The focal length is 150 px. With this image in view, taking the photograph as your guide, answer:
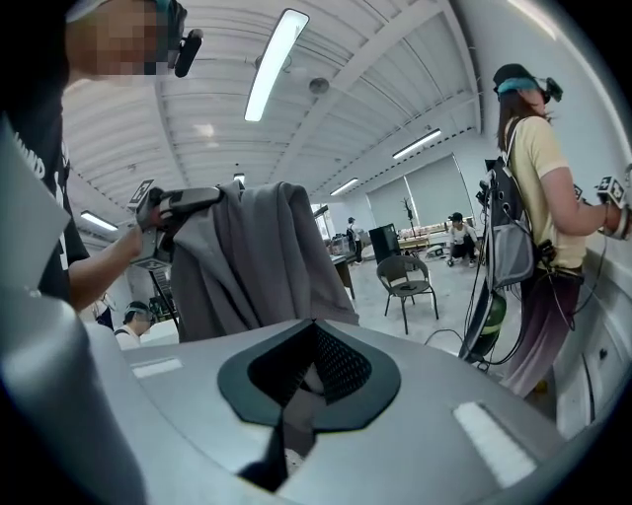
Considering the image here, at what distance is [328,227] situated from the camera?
187.28 inches

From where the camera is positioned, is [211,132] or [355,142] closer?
[211,132]

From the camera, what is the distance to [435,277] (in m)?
2.00

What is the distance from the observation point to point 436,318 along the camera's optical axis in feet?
3.74

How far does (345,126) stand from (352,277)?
10.497 ft

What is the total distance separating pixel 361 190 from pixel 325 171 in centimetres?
151.9

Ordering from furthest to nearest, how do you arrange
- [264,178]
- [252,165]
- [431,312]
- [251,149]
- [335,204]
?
[335,204], [264,178], [252,165], [251,149], [431,312]

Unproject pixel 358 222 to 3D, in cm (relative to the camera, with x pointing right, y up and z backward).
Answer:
(137.6, 77.8, -460.4)

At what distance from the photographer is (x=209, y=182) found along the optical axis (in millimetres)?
2539

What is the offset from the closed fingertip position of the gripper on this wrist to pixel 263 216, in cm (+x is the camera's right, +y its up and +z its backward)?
(-5.2, 8.7, -5.3)

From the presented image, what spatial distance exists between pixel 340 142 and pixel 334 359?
333.0 cm

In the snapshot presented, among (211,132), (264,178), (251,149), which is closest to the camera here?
(211,132)

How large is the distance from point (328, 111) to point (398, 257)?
229.2 cm

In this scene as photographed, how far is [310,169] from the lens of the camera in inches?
129.86

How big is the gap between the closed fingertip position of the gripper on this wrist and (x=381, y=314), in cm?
188.4

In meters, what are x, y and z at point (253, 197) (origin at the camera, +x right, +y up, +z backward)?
(-0.077, 0.060, -0.170)

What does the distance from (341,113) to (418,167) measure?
3.10m

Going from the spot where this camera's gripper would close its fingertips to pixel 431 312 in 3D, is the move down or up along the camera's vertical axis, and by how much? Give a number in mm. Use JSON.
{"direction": "down", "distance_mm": 657}

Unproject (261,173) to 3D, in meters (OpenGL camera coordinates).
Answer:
(-1.189, 1.600, -2.918)

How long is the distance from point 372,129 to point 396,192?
2.31 metres

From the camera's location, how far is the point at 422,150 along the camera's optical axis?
325.7cm

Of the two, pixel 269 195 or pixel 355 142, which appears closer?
pixel 269 195

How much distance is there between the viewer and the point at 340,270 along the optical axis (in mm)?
2349

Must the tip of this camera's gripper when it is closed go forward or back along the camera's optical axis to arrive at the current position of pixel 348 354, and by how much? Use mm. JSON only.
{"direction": "back", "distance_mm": 37}

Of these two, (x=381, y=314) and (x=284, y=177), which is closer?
(x=381, y=314)

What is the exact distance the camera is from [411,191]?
3.90 meters

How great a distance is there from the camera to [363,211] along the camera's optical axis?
4.51 metres
